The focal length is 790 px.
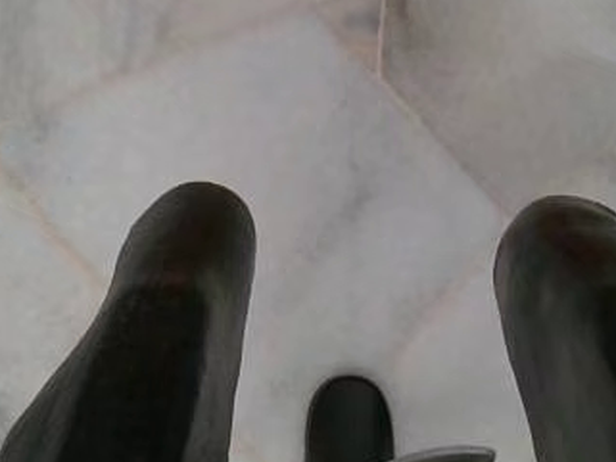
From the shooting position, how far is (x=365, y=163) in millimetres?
663

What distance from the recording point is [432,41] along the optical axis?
677 millimetres

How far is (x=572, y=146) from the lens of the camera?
2.205ft

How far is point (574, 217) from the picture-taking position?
9.2cm

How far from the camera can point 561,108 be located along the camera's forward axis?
2.214ft

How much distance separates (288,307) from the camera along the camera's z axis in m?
0.65

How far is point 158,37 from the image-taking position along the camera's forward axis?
2.205 feet

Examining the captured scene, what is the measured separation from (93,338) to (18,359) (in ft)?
2.02

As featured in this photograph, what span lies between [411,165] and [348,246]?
0.288ft

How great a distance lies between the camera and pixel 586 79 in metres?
0.68

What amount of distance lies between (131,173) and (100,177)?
0.084ft

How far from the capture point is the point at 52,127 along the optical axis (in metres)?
0.66

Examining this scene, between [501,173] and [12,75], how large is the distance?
42.7 cm

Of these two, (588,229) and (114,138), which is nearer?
(588,229)

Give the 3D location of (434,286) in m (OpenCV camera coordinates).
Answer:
(0.106, 0.046, 0.654)

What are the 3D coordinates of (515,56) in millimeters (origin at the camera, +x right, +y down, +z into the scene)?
(182, -154, 679)

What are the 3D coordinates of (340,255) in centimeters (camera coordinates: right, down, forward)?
(2.7, 2.0, 65.5)

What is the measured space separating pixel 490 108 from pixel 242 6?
0.763 ft

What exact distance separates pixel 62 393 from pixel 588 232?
0.191 feet

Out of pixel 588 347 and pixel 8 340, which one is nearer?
pixel 588 347
